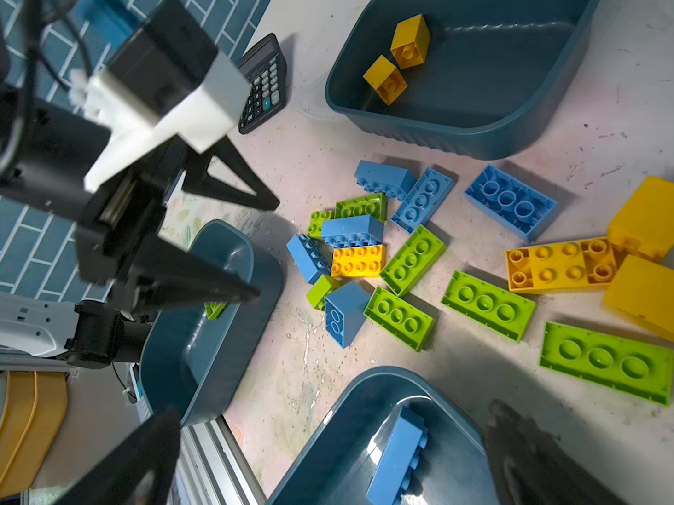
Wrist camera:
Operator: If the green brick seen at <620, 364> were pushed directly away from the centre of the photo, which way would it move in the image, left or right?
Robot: Right
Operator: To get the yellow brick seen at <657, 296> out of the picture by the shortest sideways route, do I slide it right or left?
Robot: Right
